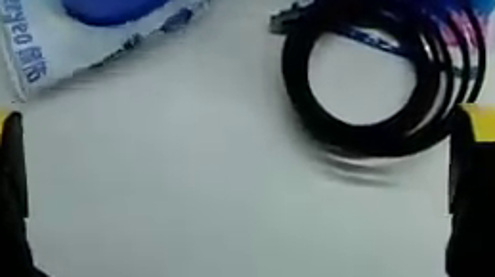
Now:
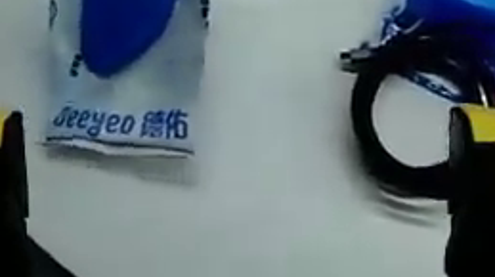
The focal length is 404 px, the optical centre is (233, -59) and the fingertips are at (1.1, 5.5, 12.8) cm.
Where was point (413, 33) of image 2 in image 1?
out of view
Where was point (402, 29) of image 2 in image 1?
out of view
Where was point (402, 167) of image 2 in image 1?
[344, 126]
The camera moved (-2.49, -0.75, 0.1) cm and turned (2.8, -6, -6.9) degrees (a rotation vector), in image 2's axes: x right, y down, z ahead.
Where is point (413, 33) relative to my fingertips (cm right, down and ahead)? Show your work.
Match in image 1: out of view, so can't triangulate
Depth ≈ 23.8 cm
Right of the camera ≈ 11.7 cm
Down from the camera ≈ 5.9 cm
From the fingertips = (right, down, depth) - fingertips = (11.7, 5.9, 23.8) - (1.1, 5.5, 12.8) = (10.6, 0.4, 11.0) cm
Is that point where the fingertips would close? no
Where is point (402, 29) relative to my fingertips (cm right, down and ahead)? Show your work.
Match in image 1: out of view, so can't triangulate
Depth ≈ 24.4 cm
Right of the camera ≈ 11.1 cm
Down from the camera ≈ 5.8 cm
From the fingertips = (right, down, depth) - fingertips = (11.1, 5.8, 24.4) - (1.1, 5.5, 12.8) = (10.0, 0.3, 11.6) cm
Is that point where the fingertips would close? no
